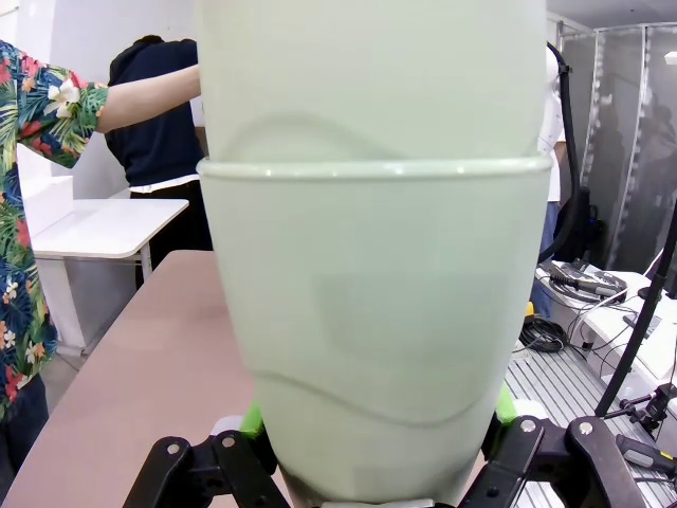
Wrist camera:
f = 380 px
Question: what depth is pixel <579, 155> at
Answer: The camera is 3087 millimeters from pixel <579, 155>.

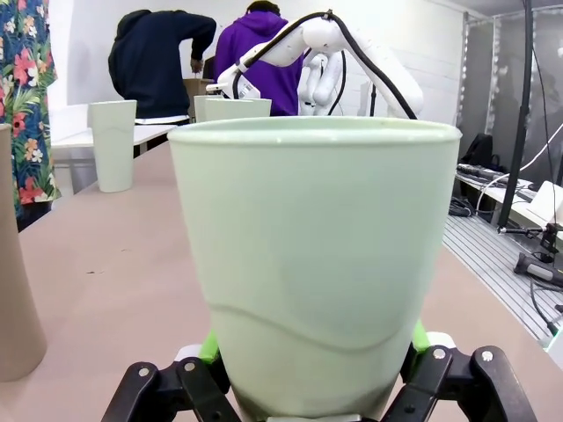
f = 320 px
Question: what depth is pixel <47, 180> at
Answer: The camera is 578 millimeters from pixel <47, 180>.

